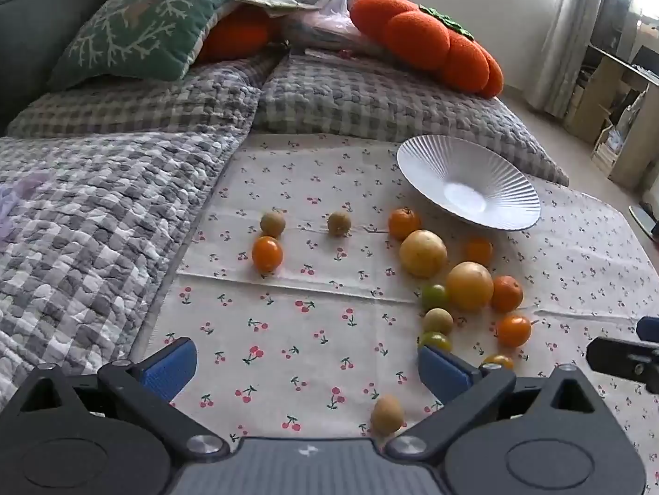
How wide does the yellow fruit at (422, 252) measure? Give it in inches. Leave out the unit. 1.9
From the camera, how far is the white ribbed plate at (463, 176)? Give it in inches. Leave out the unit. 18.6
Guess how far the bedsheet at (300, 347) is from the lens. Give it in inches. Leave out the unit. 11.4
